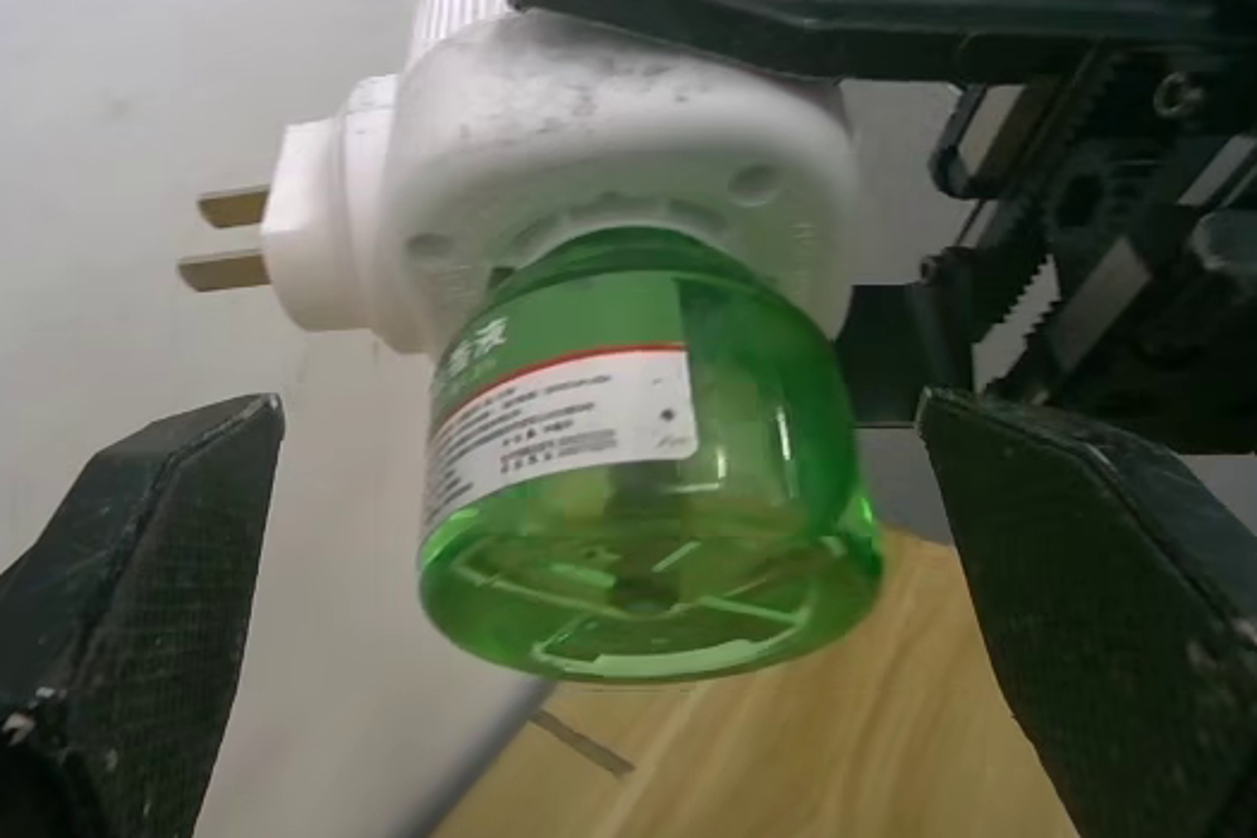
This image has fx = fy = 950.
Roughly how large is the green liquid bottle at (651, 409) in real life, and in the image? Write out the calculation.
Actual span ≈ 4.6 cm
Opposite edges: (651, 231), (651, 681)
Apparent span = 681 - 231 = 450 px
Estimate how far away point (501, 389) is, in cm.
8.5
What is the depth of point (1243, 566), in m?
0.063
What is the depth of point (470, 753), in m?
0.355
